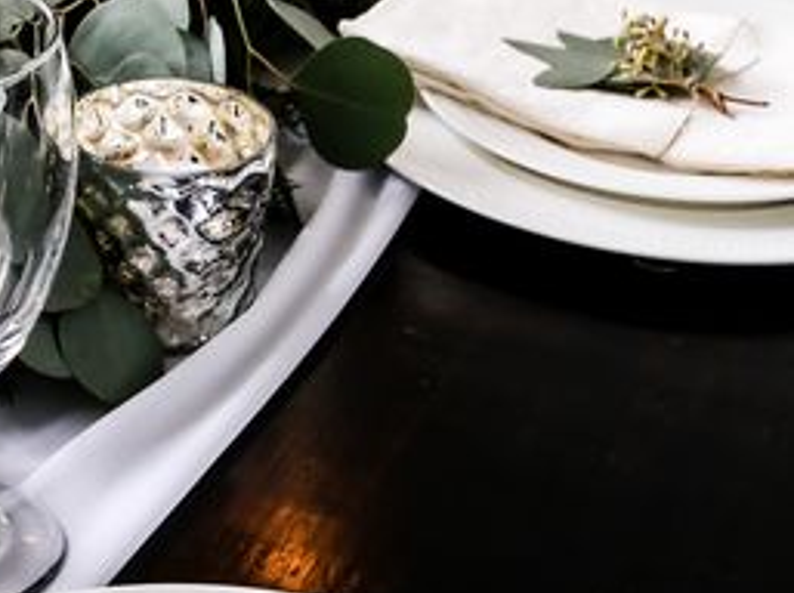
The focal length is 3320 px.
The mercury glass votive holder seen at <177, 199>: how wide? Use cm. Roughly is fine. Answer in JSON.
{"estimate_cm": 6}
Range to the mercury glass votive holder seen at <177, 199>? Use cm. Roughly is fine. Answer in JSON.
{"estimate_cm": 104}
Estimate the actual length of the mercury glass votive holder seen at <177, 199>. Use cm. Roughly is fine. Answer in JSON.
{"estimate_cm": 9}
